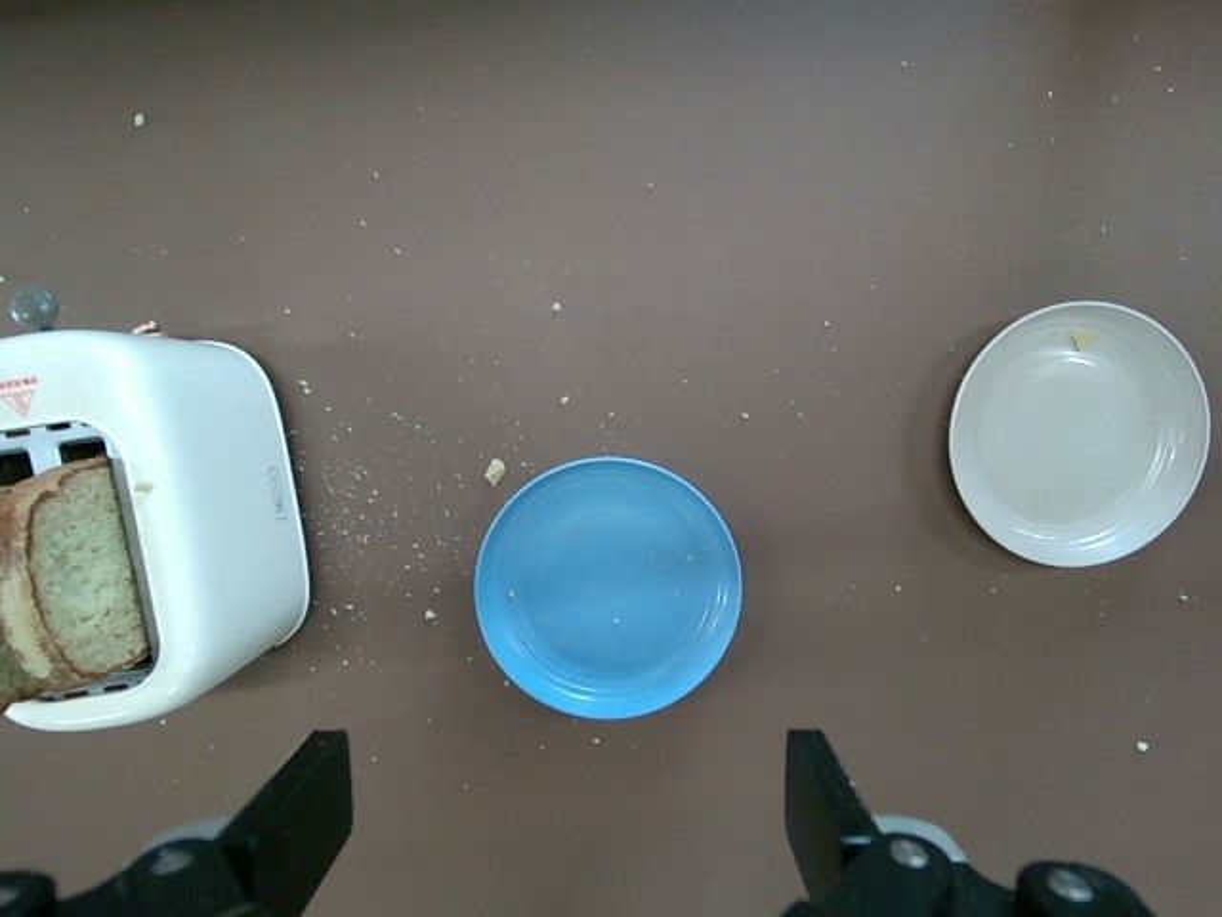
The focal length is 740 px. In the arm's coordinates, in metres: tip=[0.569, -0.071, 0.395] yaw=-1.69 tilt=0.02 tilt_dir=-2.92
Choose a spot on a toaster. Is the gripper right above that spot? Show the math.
Toaster: at (180, 411)
Spot straight below the gripper: (600, 492)
Gap right in the image ≈ -0.234 m
Gap up in the image ≈ 0.069 m
Image right, in the arm's axes = (cos(yaw), sin(yaw)) = (cos(-1.69), sin(-1.69)) = (-0.119, -0.993)
Image up, in the arm's axes = (-sin(yaw), cos(yaw)) = (0.993, -0.119)
Move = gap right · image right + gap up · image up = -0.234 · (-0.119, -0.993) + 0.069 · (0.993, -0.119) = (0.096, 0.224) m
Goal = tip + move = (0.569, -0.071) + (0.096, 0.224) = (0.665, 0.153) m
Length of the move = √(0.096² + 0.224²) = 0.244 m
Lined up (within 0.02 m)? 0.244 ≥ 0.02, so no
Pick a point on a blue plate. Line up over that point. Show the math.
Blue plate: at (608, 574)
Spot straight below the gripper: (600, 492)
Gap right in the image ≈ 0.005 m
Gap up in the image ≈ -0.064 m
Image right, in the arm's axes = (cos(yaw), sin(yaw)) = (cos(-1.69), sin(-1.69)) = (-0.119, -0.993)
Image up, in the arm's axes = (-sin(yaw), cos(yaw)) = (0.993, -0.119)
Move = gap right · image right + gap up · image up = 0.005 · (-0.119, -0.993) + (-0.064) · (0.993, -0.119) = (-0.064, 0.003) m
Goal = tip + move = (0.569, -0.071) + (-0.064, 0.003) = (0.505, -0.068) m
Length of the move = √((-0.064)² + 0.003²) = 0.064 m
Lined up before moving (within 0.02 m)? 0.064 ≥ 0.02, so no
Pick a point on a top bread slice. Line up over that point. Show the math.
Top bread slice: at (69, 597)
Spot straight below the gripper: (600, 492)
Gap right in the image ≈ -0.254 m
Gap up in the image ≈ -0.017 m
Image right, in the arm's axes = (cos(yaw), sin(yaw)) = (cos(-1.69), sin(-1.69)) = (-0.119, -0.993)
Image up, in the arm's axes = (-sin(yaw), cos(yaw)) = (0.993, -0.119)
Move = gap right · image right + gap up · image up = -0.254 · (-0.119, -0.993) + (-0.017) · (0.993, -0.119) = (0.013, 0.254) m
Goal = tip + move = (0.569, -0.071) + (0.013, 0.254) = (0.582, 0.183) m
Length of the move = √(0.013² + 0.254²) = 0.254 m
Lined up before moving (within 0.02 m)? 0.254 ≥ 0.02, so no
